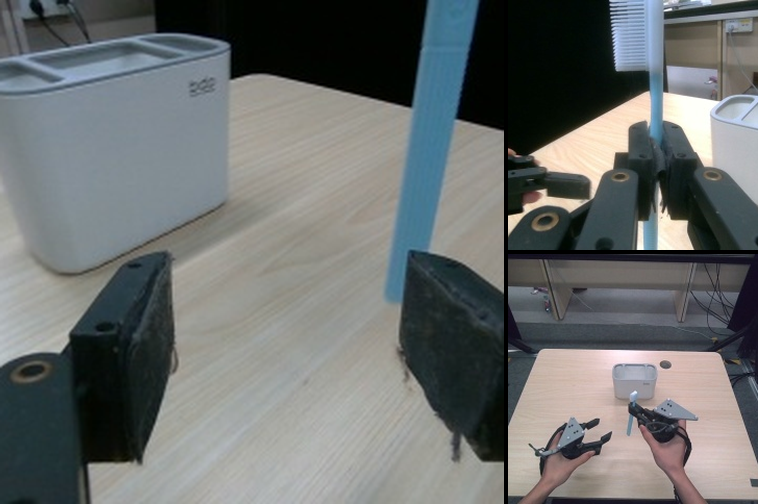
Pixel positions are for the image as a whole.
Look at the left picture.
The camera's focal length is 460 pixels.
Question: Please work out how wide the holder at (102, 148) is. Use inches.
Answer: My estimate is 5.6 inches.

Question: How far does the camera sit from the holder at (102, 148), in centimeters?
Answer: Close to 24.6 centimeters.

